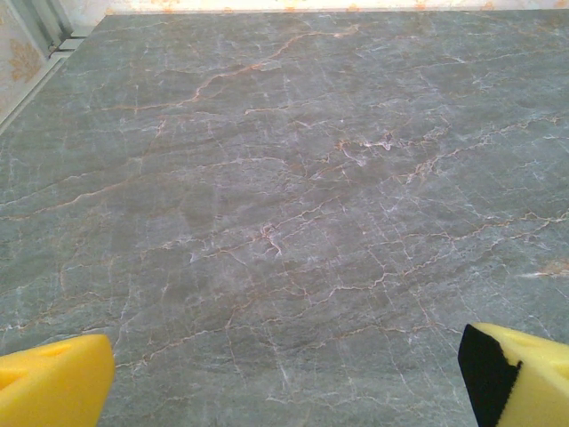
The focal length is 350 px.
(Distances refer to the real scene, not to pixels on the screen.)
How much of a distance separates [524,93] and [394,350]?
0.784 feet

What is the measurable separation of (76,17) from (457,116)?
44.3 cm

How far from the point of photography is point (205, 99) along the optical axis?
0.290m

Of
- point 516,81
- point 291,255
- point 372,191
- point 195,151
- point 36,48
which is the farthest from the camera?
point 36,48

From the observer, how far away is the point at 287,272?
0.188m

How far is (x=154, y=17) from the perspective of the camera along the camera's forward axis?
0.394 meters

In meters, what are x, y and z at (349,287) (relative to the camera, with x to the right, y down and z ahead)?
(0.036, 0.038, 0.180)

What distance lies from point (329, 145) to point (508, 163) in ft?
0.389

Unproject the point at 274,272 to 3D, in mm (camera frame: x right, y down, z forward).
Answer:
(-3, 31, 188)

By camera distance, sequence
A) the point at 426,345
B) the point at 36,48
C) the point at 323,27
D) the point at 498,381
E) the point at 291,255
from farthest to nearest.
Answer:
1. the point at 36,48
2. the point at 323,27
3. the point at 291,255
4. the point at 426,345
5. the point at 498,381

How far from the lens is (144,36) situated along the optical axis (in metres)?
0.366

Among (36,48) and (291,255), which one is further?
(36,48)

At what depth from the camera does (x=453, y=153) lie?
0.775ft

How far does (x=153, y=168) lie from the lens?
0.242 metres

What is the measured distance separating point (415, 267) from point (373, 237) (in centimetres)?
2.7

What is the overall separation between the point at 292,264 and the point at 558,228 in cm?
15.2

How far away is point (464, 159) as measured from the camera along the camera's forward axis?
0.232 metres

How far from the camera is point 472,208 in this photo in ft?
0.680

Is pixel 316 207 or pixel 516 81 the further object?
pixel 516 81

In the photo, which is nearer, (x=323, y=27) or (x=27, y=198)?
(x=27, y=198)

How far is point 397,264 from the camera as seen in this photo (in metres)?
0.187

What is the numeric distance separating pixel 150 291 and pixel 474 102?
26.8 centimetres

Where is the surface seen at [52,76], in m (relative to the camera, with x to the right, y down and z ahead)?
(-0.215, -0.129, 0.326)
